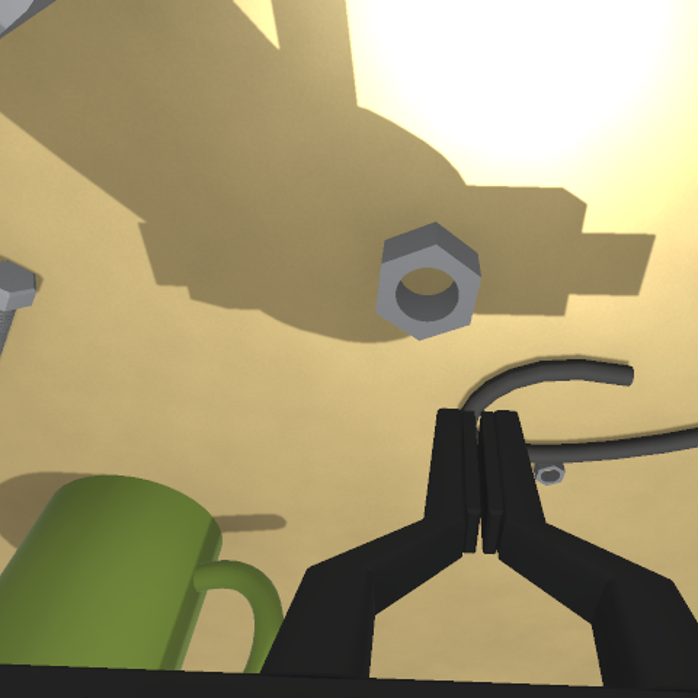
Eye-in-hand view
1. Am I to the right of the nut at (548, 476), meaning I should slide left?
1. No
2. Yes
1
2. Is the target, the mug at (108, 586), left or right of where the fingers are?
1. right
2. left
2
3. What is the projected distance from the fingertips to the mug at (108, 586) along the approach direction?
1.3 centimeters
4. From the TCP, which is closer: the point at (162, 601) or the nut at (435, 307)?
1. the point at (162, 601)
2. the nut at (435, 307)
2
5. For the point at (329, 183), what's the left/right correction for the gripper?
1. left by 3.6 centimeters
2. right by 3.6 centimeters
1
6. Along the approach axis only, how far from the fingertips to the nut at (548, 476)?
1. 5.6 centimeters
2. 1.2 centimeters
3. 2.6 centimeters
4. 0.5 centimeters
1
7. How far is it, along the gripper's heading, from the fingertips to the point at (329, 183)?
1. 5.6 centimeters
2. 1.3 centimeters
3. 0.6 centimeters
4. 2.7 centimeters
1
